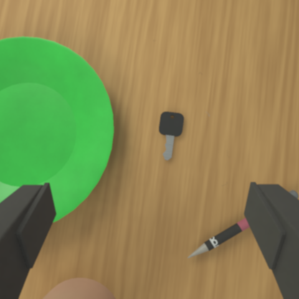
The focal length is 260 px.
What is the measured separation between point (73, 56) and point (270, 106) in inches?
7.77

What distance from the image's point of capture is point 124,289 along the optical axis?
246 mm

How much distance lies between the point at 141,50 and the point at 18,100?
13.6 centimetres

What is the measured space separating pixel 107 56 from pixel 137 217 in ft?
0.55

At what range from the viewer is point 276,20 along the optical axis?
272mm

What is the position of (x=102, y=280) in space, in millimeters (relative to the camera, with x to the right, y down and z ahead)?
(-44, 124, 248)

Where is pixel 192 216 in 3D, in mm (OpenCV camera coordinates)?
(40, 64, 252)

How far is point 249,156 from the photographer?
0.842 ft

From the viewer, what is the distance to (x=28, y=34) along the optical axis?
281 mm

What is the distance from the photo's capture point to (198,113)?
0.865 feet

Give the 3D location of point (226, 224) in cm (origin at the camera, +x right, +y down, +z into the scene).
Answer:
(7.3, 7.0, 25.0)

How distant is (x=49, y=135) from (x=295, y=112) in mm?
244

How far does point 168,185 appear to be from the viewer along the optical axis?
0.26 meters

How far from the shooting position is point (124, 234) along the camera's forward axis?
0.25 meters

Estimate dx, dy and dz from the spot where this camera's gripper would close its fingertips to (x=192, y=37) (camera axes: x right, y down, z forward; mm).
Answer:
(44, -133, 179)

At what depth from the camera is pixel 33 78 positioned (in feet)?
0.88

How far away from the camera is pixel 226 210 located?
0.25 m

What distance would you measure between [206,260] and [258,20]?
0.801 ft

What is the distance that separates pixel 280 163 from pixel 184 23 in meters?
0.17
